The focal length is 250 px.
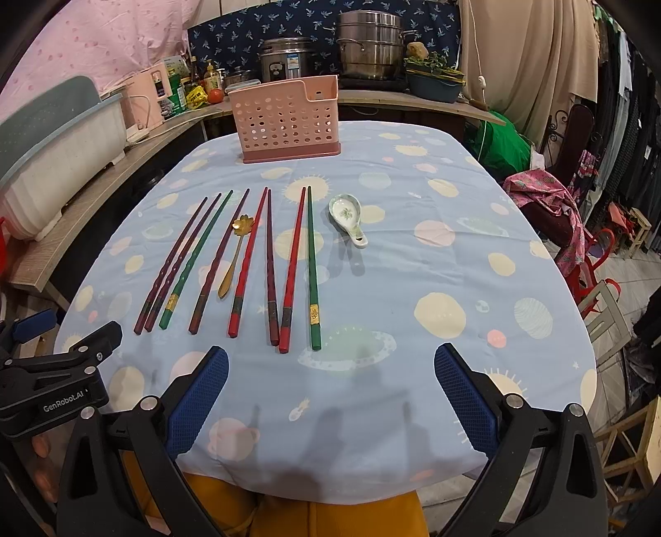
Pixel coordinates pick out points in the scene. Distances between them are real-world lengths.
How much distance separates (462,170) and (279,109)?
0.332 meters

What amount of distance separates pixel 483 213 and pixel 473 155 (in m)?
0.870

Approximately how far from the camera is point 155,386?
0.562ft

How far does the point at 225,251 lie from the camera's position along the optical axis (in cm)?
27.4

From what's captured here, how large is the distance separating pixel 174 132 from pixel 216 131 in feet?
1.280

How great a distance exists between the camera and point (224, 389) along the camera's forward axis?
173 mm

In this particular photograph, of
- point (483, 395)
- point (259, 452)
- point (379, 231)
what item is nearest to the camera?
point (483, 395)

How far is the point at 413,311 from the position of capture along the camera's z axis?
21.1 cm

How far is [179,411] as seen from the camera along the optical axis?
6.3cm

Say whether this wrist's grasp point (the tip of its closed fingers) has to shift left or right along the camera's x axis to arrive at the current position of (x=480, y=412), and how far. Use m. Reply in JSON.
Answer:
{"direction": "right", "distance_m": 0.048}

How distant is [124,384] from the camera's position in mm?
168

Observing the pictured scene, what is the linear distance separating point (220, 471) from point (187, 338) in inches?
4.81

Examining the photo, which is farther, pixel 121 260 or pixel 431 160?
pixel 431 160

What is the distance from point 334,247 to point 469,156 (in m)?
0.398

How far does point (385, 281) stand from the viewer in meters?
0.234

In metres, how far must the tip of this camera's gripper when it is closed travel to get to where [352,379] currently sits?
0.063

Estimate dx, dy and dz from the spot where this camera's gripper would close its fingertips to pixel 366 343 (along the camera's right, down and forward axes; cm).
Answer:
(2.5, 1.5, 6.6)

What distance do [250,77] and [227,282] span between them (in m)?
1.265

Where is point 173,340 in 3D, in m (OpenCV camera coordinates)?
(-0.149, 0.059, 0.201)

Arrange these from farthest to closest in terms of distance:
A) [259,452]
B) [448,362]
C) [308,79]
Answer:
[308,79] > [259,452] > [448,362]

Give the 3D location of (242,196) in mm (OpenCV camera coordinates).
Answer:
(-134, -121, 351)

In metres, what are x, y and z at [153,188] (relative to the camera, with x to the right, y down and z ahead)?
(-0.374, -0.186, 0.418)

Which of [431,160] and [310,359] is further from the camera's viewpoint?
[431,160]

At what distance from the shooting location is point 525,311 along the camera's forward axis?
19.9 cm

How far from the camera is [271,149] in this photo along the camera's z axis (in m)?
0.414

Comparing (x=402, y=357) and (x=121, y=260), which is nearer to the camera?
(x=402, y=357)

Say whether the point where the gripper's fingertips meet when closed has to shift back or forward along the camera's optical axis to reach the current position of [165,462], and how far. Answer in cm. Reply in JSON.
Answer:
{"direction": "back", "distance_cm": 8.8}
